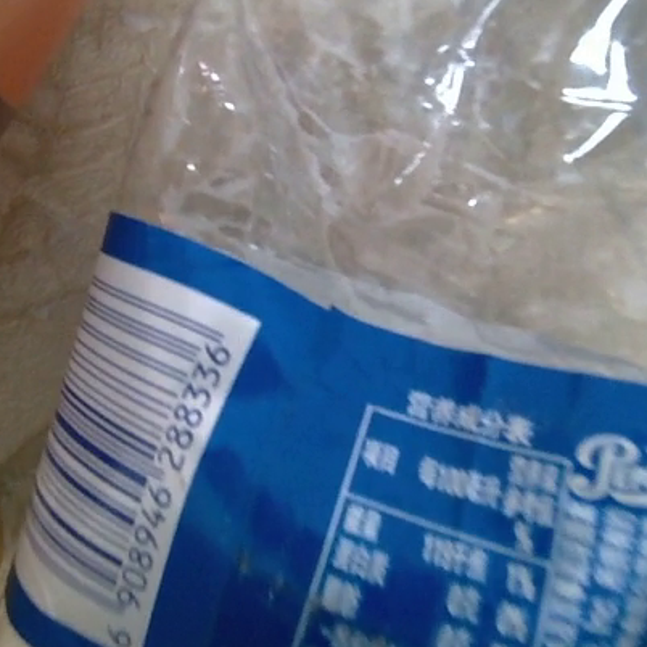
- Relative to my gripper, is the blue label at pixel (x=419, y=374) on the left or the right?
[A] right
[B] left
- [A]
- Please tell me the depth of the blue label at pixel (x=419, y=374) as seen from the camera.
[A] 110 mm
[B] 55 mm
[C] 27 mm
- [B]
